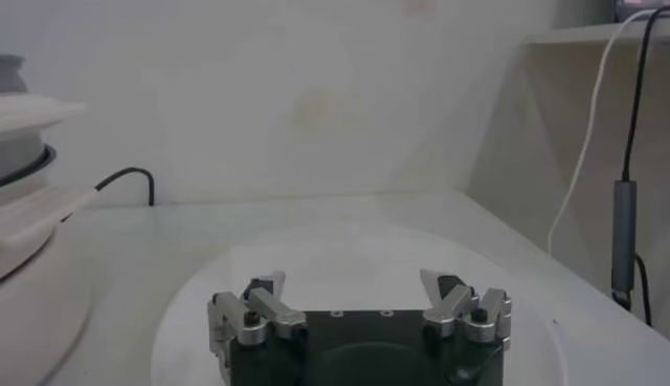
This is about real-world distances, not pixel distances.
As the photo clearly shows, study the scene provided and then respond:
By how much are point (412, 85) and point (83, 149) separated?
51.5 centimetres

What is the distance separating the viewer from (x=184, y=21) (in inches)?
18.58

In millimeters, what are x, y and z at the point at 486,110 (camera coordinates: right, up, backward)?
(257, 154, -596)

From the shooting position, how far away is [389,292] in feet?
1.155

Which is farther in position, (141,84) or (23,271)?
(141,84)

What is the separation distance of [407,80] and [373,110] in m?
0.073

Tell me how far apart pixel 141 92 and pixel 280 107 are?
0.198 m

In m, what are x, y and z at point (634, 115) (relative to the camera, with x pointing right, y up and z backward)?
(0.334, 0.094, -0.384)

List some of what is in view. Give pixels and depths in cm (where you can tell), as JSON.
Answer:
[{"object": "white plate", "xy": [345, 257], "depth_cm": 39.9}, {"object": "hanging cable", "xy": [626, 221]}]

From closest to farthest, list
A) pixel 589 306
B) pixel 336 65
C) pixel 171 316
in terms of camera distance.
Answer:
1. pixel 171 316
2. pixel 589 306
3. pixel 336 65

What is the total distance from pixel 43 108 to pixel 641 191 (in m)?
0.903

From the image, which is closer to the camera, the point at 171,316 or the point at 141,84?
the point at 171,316

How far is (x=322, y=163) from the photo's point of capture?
579 millimetres

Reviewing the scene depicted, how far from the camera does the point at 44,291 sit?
0.812ft

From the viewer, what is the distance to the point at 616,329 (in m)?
0.308

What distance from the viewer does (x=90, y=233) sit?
1.505 feet

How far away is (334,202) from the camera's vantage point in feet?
1.861

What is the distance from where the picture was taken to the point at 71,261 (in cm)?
28.9
